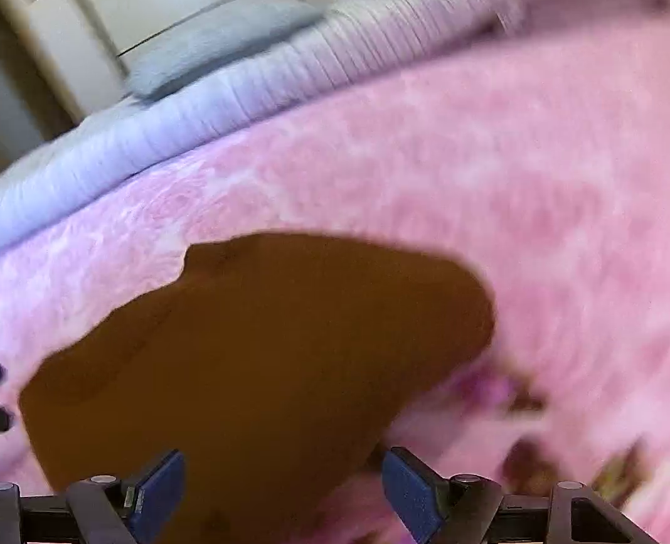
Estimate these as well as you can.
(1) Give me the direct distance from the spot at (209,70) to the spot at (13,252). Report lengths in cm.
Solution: 51.0
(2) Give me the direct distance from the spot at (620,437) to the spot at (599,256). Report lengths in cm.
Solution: 12.7
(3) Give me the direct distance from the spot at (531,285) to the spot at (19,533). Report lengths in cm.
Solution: 26.5
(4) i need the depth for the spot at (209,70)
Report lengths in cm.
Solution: 71.3
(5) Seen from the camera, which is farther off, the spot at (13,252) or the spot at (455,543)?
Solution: spot at (13,252)
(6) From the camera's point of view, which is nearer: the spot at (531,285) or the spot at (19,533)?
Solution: spot at (19,533)
